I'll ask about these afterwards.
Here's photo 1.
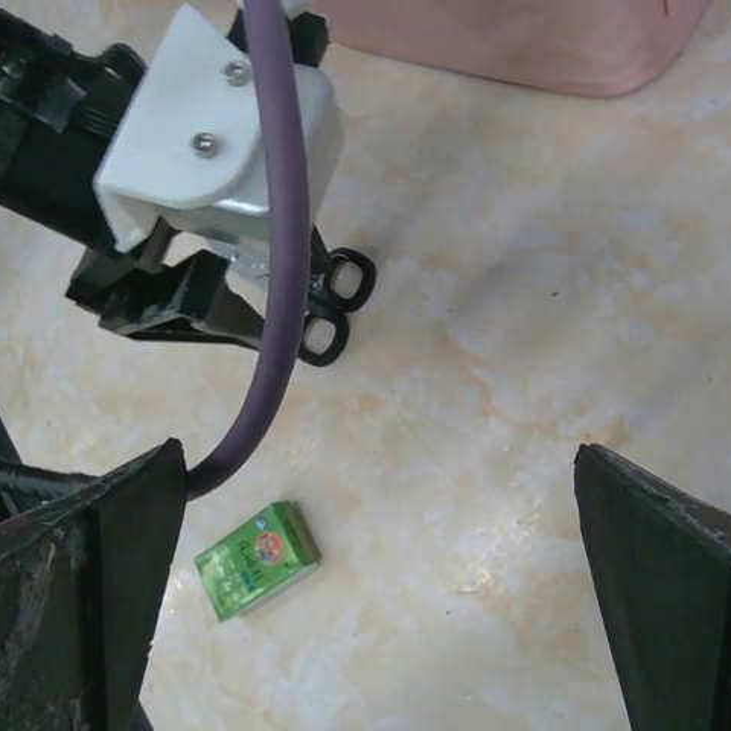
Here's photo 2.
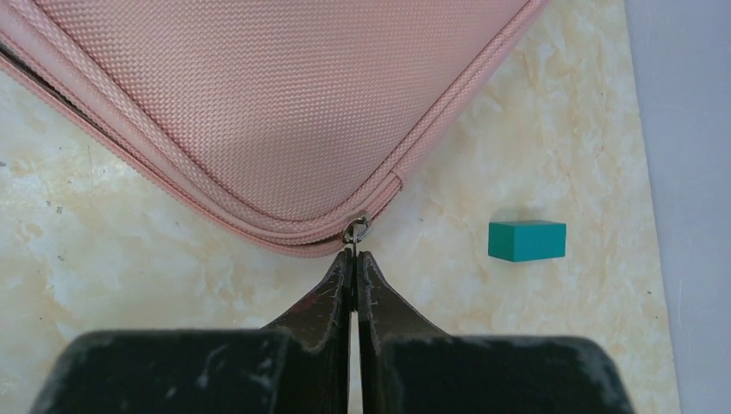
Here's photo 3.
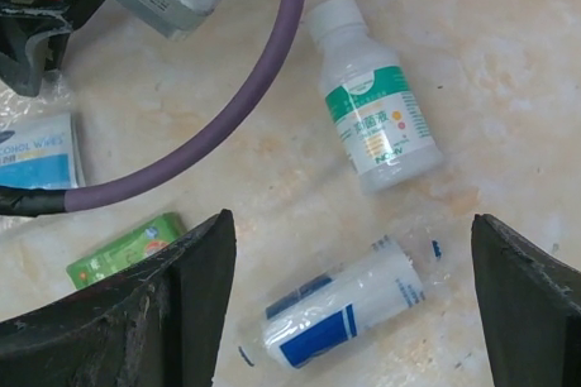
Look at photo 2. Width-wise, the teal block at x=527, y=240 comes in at 27 millimetres.
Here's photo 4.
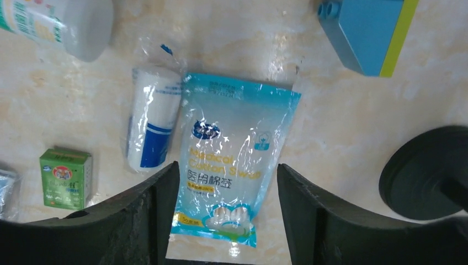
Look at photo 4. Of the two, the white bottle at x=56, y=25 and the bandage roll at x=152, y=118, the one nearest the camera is the white bottle.
